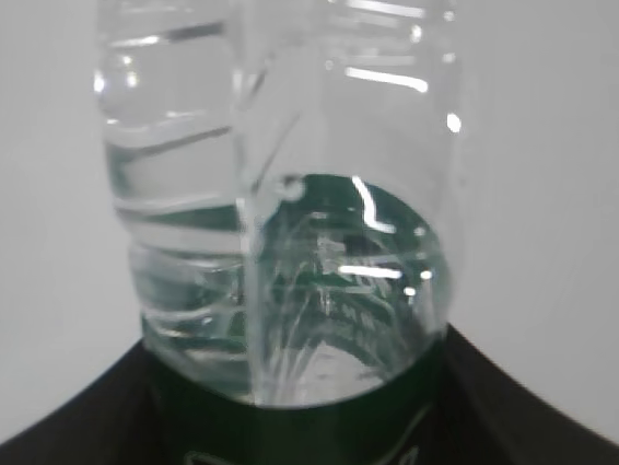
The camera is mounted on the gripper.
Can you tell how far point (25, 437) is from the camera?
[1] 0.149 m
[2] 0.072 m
[2]
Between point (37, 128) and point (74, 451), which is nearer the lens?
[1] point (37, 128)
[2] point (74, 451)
[2]
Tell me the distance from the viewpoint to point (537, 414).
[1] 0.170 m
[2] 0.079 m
[2]
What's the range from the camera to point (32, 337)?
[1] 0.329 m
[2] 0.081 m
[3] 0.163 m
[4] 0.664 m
[1]
